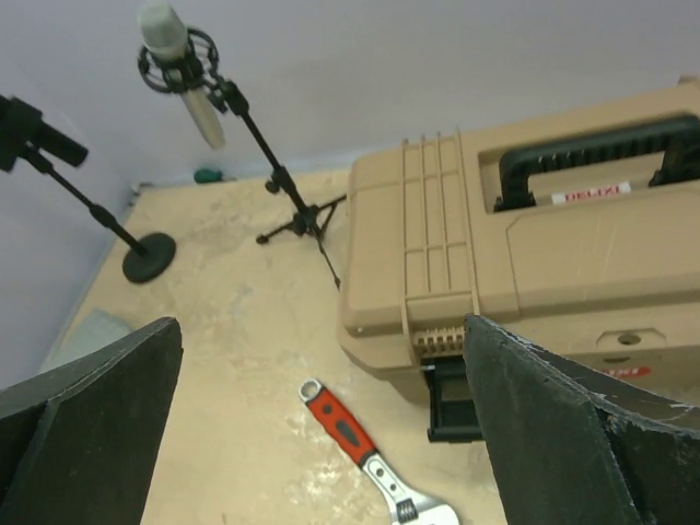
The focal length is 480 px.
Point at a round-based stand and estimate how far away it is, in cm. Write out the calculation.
Position in the image: (141, 267)
Endpoints: (128, 279), (170, 237)
Apparent size = √((170 − 128)² + (279 − 237)²) = 59 px
Real size ≈ 10.5 cm
Distance from the camera = focal length × real size ÷ apparent size = 480 × 10.5 ÷ 59 = 85.4 cm
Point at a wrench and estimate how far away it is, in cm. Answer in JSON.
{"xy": [343, 431], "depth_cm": 55.0}
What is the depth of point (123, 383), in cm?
10.3
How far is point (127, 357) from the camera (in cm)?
10.6
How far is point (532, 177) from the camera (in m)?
0.397
